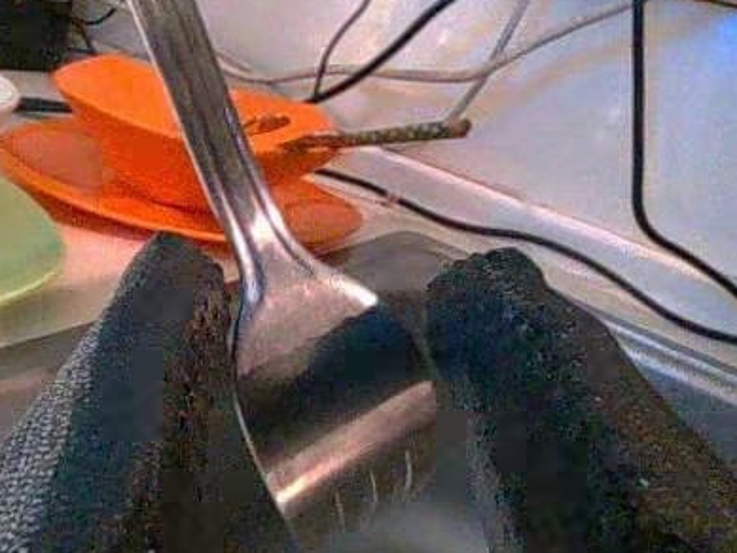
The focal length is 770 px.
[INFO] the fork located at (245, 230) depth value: 113 millimetres
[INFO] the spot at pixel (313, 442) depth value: 106 millimetres
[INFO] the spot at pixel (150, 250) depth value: 103 millimetres
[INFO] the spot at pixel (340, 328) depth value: 116 millimetres
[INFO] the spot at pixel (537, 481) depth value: 76 millimetres
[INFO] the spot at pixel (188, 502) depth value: 74 millimetres
